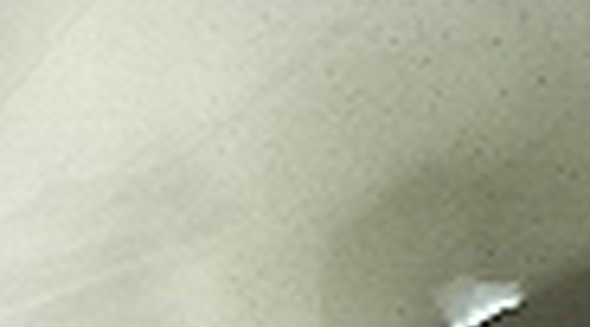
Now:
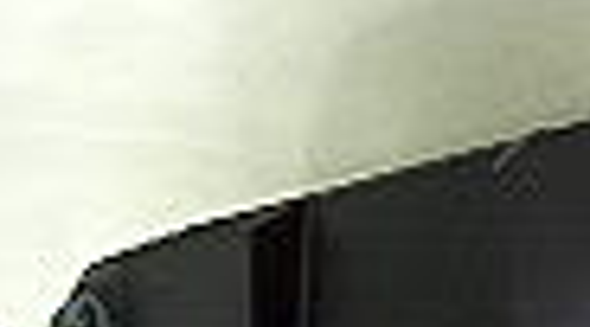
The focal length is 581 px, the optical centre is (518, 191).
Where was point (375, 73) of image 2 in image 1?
[310, 171]
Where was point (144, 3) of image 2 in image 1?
[77, 163]
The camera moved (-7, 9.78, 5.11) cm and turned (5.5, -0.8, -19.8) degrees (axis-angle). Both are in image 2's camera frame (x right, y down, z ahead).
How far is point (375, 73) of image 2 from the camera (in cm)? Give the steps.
In image 1: (310, 171)
Lens distortion: small
Corrected for the turn = (310, 171) rotated by (-5.5, 0.8, 19.8) degrees = (329, 158)
Shift in y = 158 - 73 = 85 px
Pixels from centre = 158 - 191 = -33 px
Depth = (focal length * move down - pixels from centre * move ahead) / shift = (581 * 9.78 - (-33) * 5.11) / 85 = (5682.18 - (-168.63)) / 85 = 5850.81 / 85 = 68.8 cm
